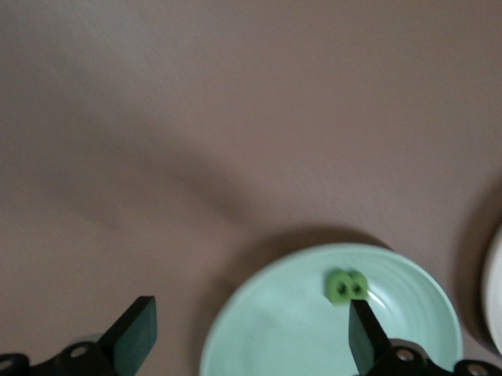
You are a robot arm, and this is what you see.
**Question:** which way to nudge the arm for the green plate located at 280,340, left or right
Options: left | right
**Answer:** right

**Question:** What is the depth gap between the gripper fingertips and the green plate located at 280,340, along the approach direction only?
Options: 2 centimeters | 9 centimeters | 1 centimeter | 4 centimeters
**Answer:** 9 centimeters

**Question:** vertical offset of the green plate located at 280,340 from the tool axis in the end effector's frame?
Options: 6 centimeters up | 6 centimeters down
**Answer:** 6 centimeters down

